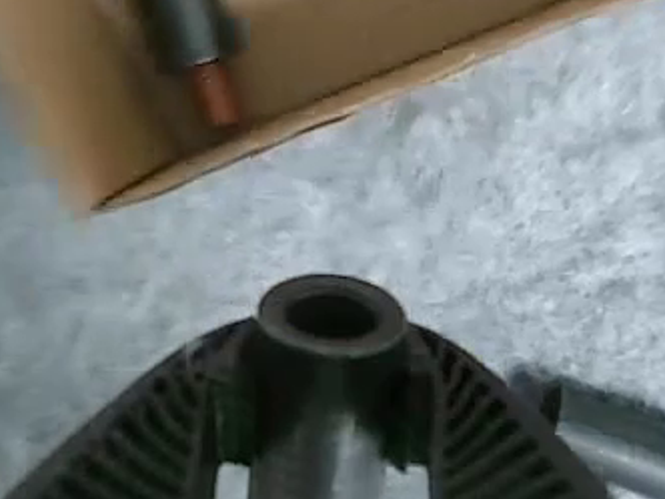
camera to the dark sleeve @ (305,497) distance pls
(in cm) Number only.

12

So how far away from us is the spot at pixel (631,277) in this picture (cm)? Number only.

21

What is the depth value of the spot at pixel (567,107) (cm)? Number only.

20

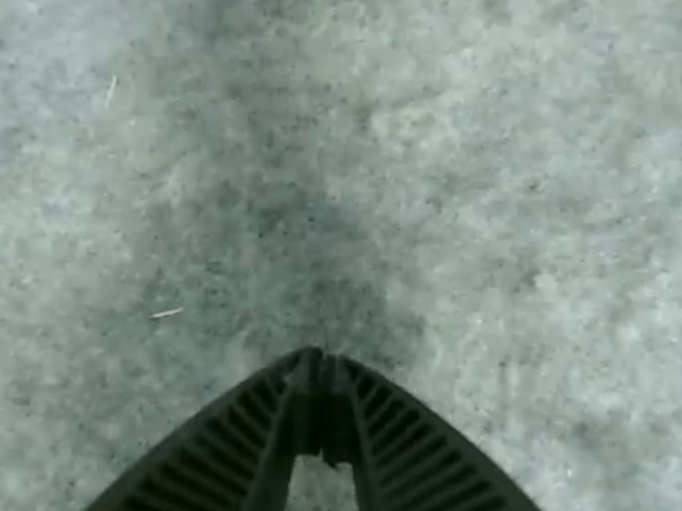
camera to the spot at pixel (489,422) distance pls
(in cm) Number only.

14

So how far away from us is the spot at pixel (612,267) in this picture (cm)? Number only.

14

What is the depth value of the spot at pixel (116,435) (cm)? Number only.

15

